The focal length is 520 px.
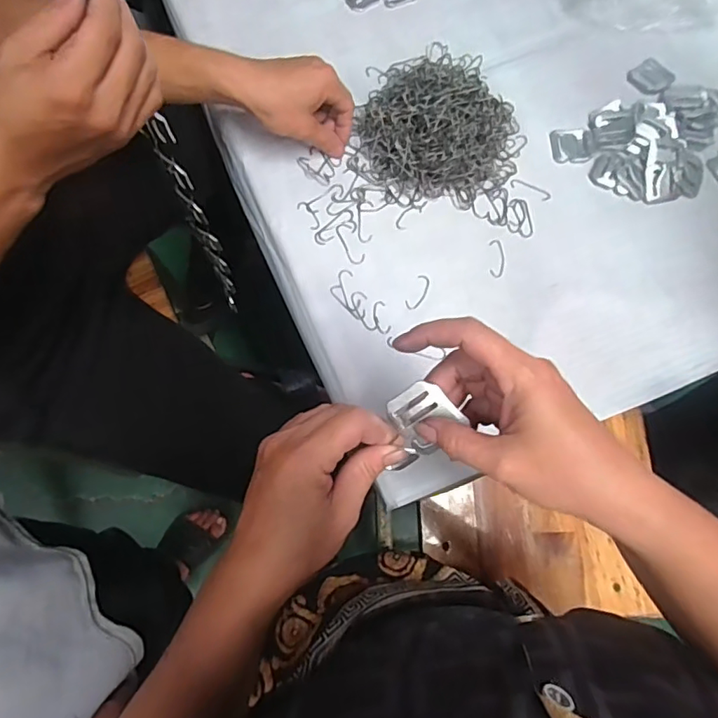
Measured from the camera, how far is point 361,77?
0.57m

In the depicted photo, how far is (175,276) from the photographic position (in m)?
1.10

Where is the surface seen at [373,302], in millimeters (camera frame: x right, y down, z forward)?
(13, -55, 505)

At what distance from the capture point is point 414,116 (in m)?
0.51

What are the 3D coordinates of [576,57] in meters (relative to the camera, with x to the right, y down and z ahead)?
(0.242, -0.337, 0.592)

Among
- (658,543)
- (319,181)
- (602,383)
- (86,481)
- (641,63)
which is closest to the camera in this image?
(658,543)

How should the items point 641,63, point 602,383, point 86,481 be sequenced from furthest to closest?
point 86,481 → point 641,63 → point 602,383

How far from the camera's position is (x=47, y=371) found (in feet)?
1.70

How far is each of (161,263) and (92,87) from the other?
0.83m

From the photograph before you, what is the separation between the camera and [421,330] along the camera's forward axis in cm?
28.7

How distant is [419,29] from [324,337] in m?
0.39

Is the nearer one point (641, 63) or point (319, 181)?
point (319, 181)

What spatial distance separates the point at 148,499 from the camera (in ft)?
3.98

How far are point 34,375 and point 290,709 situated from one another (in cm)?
42.0

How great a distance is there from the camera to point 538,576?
0.61 m

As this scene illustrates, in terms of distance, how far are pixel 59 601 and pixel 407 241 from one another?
46.5 cm

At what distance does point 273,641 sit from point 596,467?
30.2 cm

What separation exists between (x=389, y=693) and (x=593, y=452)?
0.15 meters

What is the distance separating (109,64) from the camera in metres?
0.29

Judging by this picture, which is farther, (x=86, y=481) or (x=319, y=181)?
(x=86, y=481)

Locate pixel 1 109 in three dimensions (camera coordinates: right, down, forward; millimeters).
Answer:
(-205, -143, 283)

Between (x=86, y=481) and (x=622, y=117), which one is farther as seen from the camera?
(x=86, y=481)

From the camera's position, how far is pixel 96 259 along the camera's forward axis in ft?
1.79
